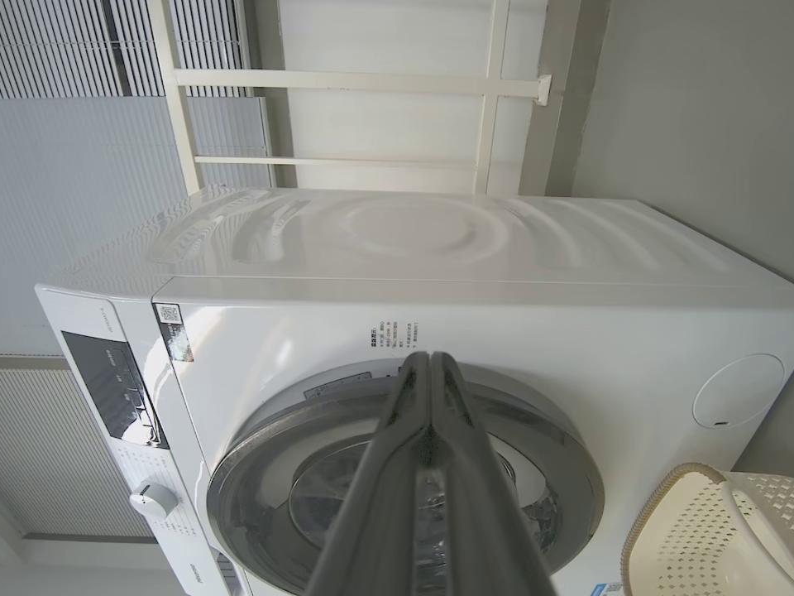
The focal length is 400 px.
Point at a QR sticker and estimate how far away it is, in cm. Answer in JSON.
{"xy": [169, 318], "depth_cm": 33.1}
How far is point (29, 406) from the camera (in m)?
1.391
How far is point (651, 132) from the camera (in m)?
0.731
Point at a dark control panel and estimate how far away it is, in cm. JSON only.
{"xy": [107, 380], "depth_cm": 35.9}
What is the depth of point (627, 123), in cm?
80.3
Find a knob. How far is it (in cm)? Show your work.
Position in the image: (154, 501)
Edges: (138, 485), (169, 514)
Span in pixels = √((169 - 138)² + (514 - 485)²) = 42 px
Real span ≈ 4.5 cm
Depth = focal length × real span / span in pixels = 400 × 4.5 / 42 = 42.9 cm
